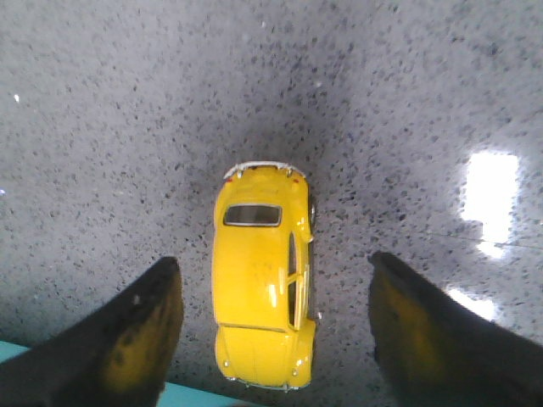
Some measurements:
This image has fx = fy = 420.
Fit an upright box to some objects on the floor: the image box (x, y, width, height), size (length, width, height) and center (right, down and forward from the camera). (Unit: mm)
1. yellow toy car: [212, 162, 104, 229], [95, 39, 45], [-2, 29, 188] mm

